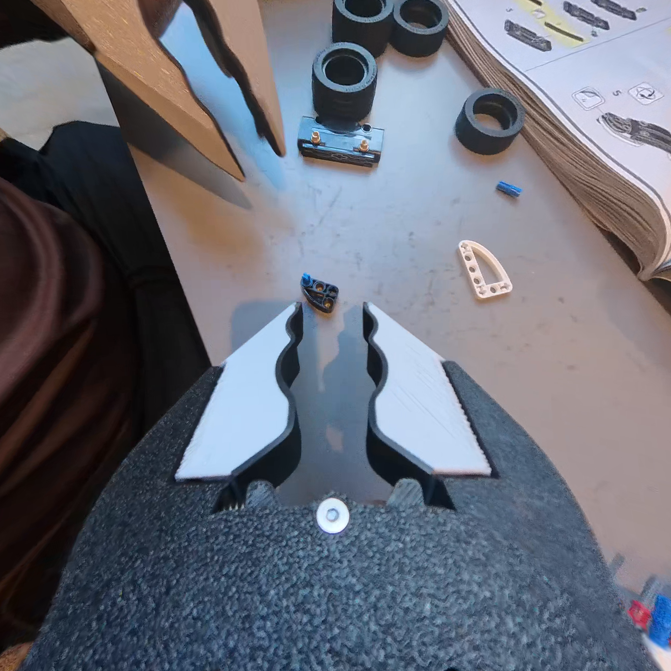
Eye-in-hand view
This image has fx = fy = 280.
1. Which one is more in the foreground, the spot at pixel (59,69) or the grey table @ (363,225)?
That's the grey table @ (363,225).
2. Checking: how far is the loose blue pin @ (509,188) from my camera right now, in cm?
Around 18.9 cm.
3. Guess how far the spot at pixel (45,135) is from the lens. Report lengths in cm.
Somewhere near 97.7 cm.
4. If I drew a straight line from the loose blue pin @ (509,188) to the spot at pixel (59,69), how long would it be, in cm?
I get 168.5 cm.
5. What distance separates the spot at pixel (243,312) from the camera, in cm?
Approximately 16.8 cm.
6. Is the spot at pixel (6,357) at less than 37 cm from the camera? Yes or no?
yes
